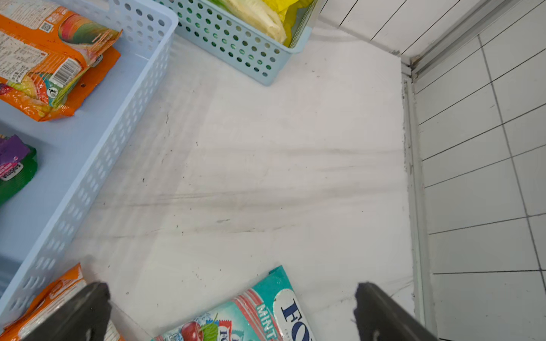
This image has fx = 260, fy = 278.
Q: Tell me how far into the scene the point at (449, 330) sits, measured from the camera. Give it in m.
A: Around 0.42 m
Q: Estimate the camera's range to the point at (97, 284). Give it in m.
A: Around 0.08 m
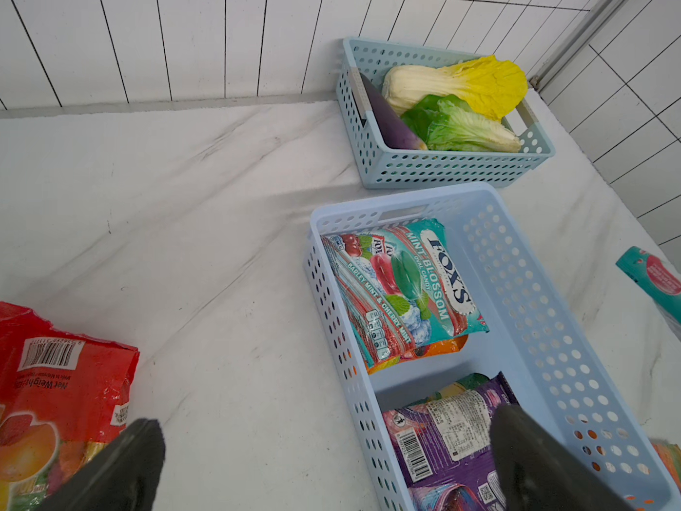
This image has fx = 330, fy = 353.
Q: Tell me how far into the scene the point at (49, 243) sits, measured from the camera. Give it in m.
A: Around 0.30 m
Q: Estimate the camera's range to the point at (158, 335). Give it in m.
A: Around 0.30 m
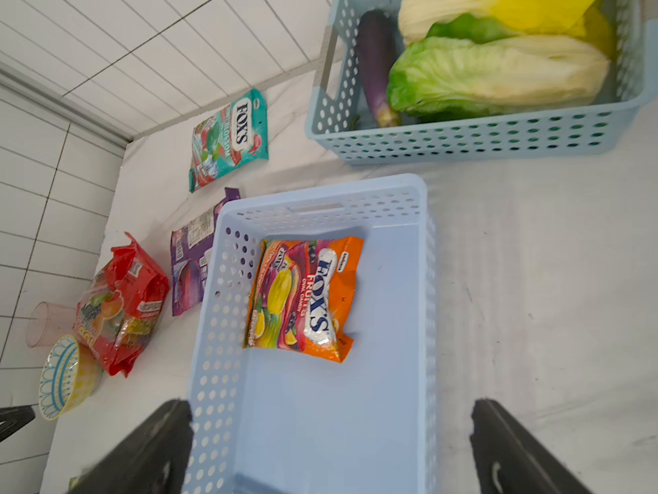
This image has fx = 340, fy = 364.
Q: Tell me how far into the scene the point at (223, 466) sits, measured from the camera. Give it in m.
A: Around 0.39 m
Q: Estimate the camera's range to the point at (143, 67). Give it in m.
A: Around 0.59 m
